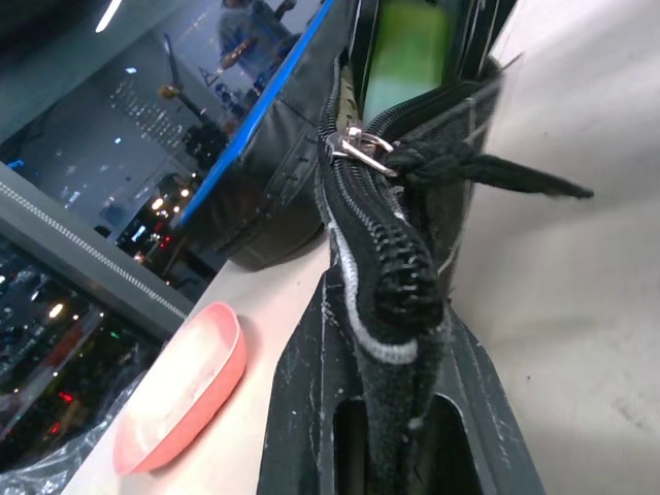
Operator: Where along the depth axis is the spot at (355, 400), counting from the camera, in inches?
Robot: The camera is 2.4 inches from the spot at (355, 400).
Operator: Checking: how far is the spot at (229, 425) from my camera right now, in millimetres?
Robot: The spot at (229, 425) sits about 319 millimetres away.
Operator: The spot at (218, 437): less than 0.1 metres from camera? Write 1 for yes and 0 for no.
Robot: 0
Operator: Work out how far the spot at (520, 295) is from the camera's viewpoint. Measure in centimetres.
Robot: 18.8 centimetres or so.
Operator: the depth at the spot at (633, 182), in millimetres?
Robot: About 182 millimetres.
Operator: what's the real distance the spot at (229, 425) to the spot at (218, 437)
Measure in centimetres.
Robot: They're about 1.3 centimetres apart.
